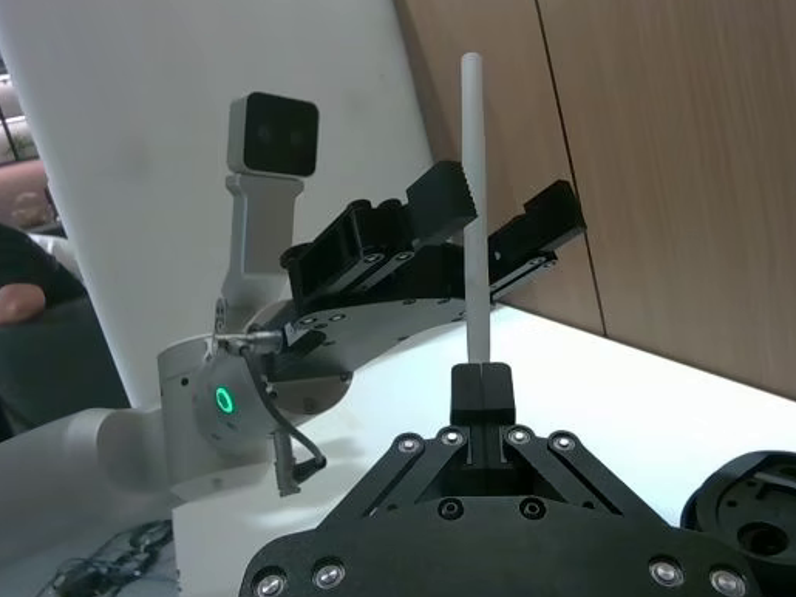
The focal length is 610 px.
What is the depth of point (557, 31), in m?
0.644
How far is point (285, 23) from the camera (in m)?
0.859
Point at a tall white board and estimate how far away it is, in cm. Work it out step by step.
Location: (176, 50)
Opposite edges: (40, 152), (395, 17)
Size in pixels = sqrt((395 - 40)**2 + (152 - 17)**2) = 380 px
Physical size ~ 51.9 cm
Depth = focal length * physical size / size in pixels = 610 * 51.9 / 380 = 83.3 cm
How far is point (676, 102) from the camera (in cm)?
53.3
